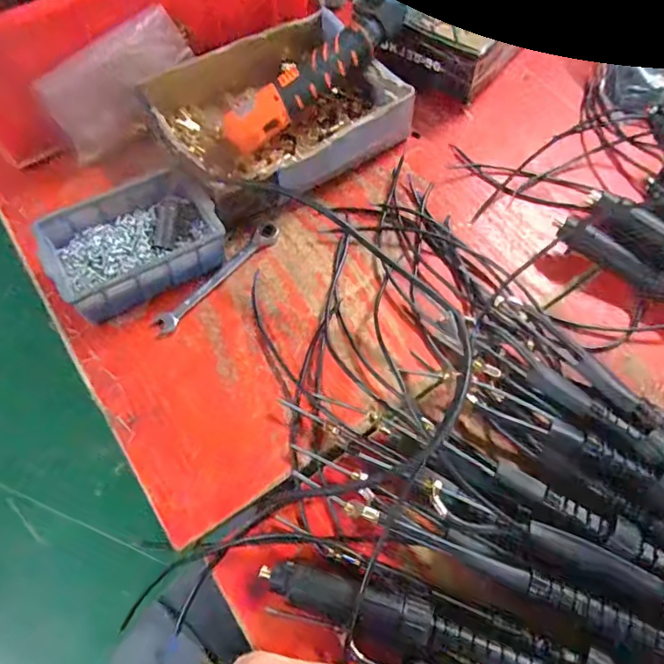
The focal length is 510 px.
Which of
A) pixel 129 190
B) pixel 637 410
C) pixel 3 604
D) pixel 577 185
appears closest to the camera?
pixel 637 410

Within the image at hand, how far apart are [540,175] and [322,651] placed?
0.494 metres

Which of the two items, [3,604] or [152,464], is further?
[3,604]

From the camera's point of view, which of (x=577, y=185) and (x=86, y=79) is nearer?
(x=86, y=79)

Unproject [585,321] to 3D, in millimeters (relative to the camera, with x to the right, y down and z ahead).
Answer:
(232, -10, 468)

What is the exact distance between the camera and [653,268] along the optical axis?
465 mm

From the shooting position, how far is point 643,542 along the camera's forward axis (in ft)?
1.128

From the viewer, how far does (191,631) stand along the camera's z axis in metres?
0.397

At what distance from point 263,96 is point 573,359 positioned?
0.383 m

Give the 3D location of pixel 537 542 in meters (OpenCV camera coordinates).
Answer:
(0.141, 0.145, 0.352)

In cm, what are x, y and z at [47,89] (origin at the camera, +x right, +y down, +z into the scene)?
(-26.9, -22.9, 48.1)

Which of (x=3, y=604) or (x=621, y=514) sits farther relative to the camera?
(x=3, y=604)

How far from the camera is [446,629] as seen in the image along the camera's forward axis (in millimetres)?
336

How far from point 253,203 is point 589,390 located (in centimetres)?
33.6

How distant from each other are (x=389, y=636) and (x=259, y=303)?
28.4 cm

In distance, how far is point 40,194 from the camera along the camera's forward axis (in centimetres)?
54.1

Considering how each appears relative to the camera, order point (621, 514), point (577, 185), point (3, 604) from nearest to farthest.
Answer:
point (621, 514) → point (577, 185) → point (3, 604)

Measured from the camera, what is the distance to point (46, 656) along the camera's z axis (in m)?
1.135

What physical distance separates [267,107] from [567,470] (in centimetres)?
42.6

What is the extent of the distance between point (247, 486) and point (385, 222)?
286 millimetres

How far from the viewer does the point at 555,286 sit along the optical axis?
1.616 ft

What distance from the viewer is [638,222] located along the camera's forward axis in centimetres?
46.3

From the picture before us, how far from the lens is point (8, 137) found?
498 mm
